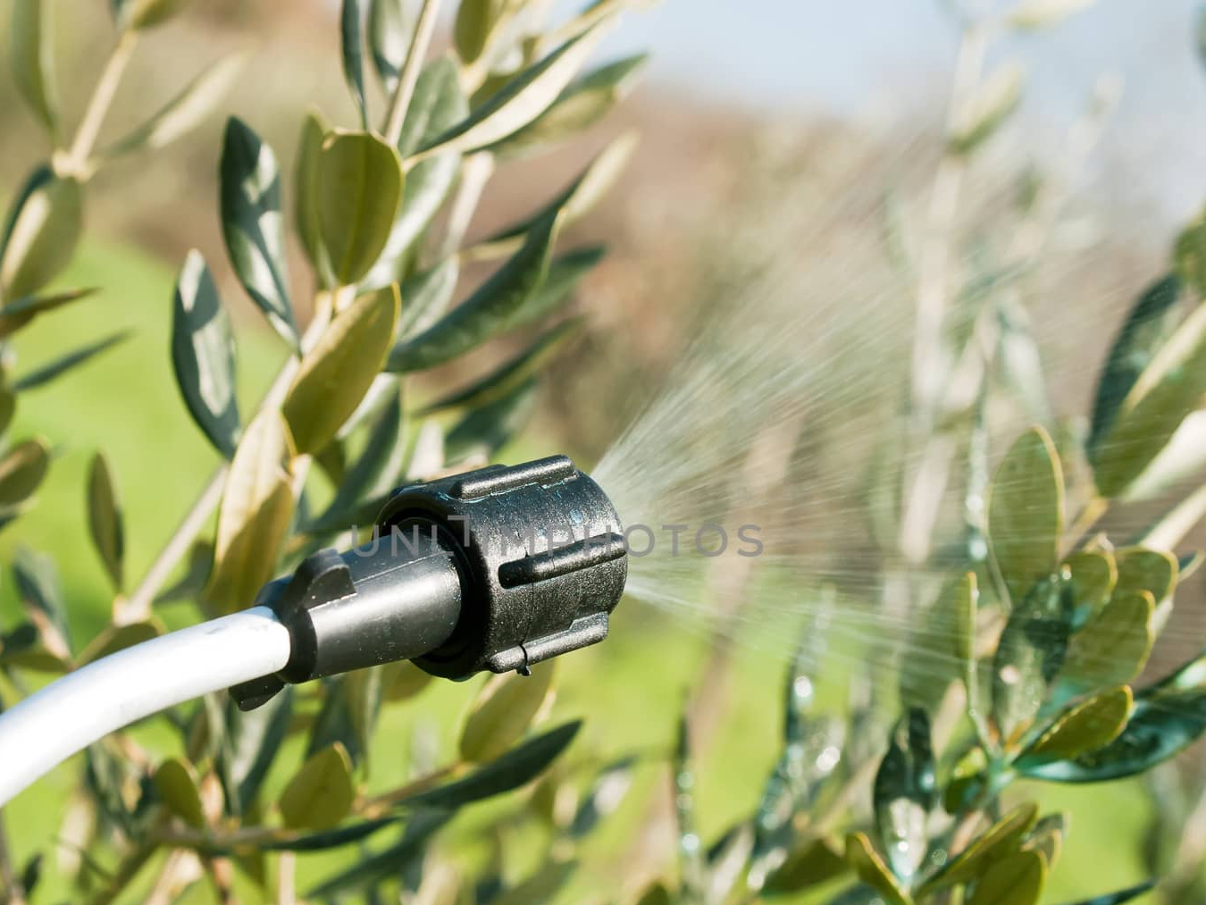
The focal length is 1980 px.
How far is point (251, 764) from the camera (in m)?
0.38
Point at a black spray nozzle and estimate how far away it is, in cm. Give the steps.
Location: (457, 581)
Edge pixels: (234, 690), (620, 526)
Size in the image = sqrt((620 - 234)^2 + (690 - 526)^2) = 419 px
Actual size ≈ 6.4 cm
Depth = focal length * actual size / size in the image = 1980 * 6.4 / 419 = 30.2 cm
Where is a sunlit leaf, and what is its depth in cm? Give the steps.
Location: (257, 223)
Edge pixels: (234, 118), (282, 338)
Size in the image = sqrt((282 - 234)^2 + (338 - 118)^2) = 225 px
Actual size ≈ 4.1 cm
Depth = focal length * actual size / size in the image = 1980 * 4.1 / 225 = 36.1 cm
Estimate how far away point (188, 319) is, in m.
0.36
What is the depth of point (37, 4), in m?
0.41
